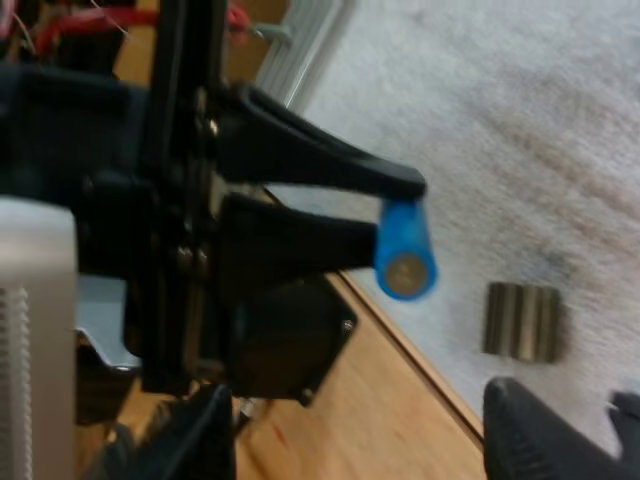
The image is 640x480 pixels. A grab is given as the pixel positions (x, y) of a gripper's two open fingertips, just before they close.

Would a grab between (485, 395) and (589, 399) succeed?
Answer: No

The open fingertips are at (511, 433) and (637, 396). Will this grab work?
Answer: No

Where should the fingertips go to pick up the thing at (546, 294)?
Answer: [[482, 287], [604, 349]]

